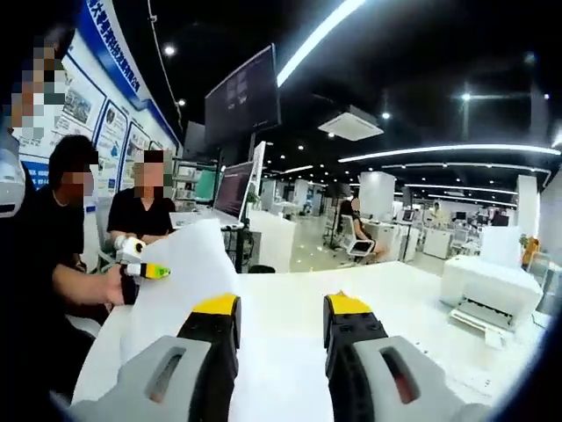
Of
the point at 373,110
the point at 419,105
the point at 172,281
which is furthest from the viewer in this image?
the point at 373,110

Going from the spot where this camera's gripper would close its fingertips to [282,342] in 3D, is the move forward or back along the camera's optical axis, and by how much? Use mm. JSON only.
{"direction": "forward", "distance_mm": 156}

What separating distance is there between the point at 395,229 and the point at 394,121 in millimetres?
2100

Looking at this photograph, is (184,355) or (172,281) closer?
(184,355)

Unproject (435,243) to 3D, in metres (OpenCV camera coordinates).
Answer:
(4.467, 0.890, 3.948)

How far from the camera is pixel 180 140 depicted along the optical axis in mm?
4642

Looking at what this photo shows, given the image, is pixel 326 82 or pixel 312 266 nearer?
pixel 326 82

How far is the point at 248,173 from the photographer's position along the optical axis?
2.233ft

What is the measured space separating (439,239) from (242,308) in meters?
5.784

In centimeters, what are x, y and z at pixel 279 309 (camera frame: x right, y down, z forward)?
(-0.5, 22.9, 40.2)

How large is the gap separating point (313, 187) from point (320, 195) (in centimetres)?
34.4

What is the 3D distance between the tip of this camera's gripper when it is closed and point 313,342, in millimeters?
255

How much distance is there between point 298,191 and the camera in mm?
5607

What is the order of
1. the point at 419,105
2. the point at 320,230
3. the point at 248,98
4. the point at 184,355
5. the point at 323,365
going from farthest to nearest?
the point at 320,230 > the point at 419,105 > the point at 248,98 > the point at 323,365 > the point at 184,355

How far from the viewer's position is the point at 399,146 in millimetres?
3748

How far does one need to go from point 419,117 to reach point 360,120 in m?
1.242

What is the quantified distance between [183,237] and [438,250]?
19.400 feet

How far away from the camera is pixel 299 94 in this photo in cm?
269.6

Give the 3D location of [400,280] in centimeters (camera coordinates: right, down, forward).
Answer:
(49.6, 27.7, 61.6)

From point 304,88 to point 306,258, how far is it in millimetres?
3080

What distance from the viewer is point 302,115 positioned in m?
3.426

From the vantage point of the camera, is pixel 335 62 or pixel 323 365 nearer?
pixel 323 365

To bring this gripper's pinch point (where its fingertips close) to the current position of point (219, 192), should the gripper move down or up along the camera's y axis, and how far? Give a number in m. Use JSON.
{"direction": "up", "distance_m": 0.166}

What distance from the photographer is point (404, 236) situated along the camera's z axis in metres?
3.141

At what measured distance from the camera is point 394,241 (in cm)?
304.5

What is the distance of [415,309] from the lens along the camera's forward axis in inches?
14.83

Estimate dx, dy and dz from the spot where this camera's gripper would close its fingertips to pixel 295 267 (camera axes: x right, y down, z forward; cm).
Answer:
(21.7, 83.5, 281.1)
